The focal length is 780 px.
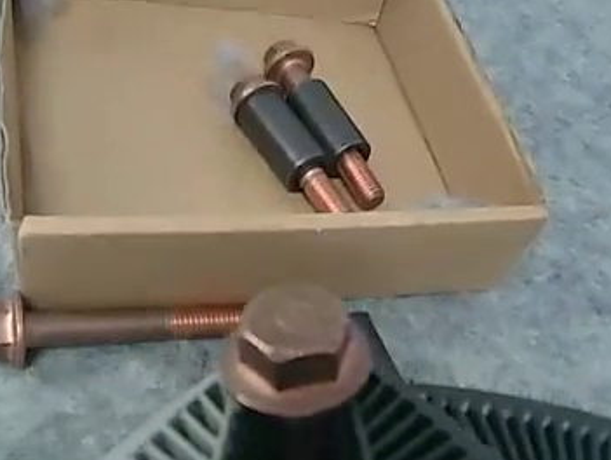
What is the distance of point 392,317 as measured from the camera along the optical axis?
252 mm

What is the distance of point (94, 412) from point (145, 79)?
144 millimetres

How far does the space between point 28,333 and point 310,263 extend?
0.077 meters

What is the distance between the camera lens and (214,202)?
10.78 inches

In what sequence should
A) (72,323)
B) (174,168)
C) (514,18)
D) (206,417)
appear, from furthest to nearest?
(514,18)
(174,168)
(72,323)
(206,417)

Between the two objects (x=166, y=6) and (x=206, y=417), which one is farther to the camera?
(x=166, y=6)

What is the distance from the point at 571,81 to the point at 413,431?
32.0cm

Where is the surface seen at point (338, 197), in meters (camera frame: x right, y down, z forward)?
(0.012, -0.011, 0.274)

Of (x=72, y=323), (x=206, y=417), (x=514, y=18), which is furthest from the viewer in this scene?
(x=514, y=18)

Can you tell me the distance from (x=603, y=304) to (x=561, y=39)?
0.615ft

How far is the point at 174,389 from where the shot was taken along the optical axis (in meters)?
0.219

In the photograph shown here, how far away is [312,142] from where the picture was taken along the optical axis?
11.21 inches

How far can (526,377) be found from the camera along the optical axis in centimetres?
24.4

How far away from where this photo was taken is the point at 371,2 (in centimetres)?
34.4

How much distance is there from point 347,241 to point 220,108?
0.356 feet

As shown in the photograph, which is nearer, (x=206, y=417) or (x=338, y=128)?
(x=206, y=417)

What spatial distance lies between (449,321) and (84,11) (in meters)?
0.190

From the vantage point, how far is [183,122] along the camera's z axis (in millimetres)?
298

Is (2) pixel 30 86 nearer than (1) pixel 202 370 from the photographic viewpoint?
No

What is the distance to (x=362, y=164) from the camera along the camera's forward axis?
282 millimetres

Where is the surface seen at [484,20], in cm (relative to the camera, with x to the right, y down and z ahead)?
(9.3, -10.9, 40.8)

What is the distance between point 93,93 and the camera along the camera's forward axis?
11.72 inches

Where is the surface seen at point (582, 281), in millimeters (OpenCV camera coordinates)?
(102, 19, 283)
